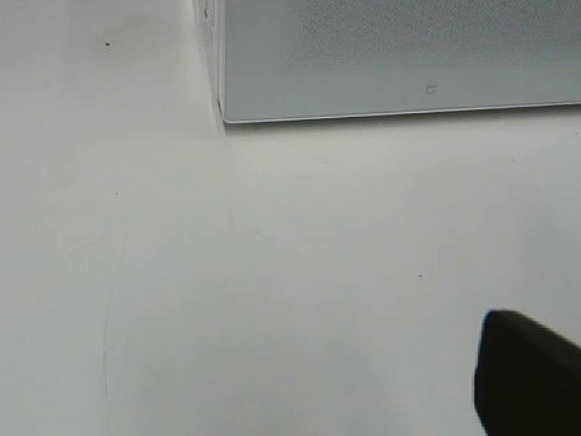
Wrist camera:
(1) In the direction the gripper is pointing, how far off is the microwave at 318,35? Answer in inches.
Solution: About 16.3 in
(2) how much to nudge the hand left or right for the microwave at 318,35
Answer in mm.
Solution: 73 mm right
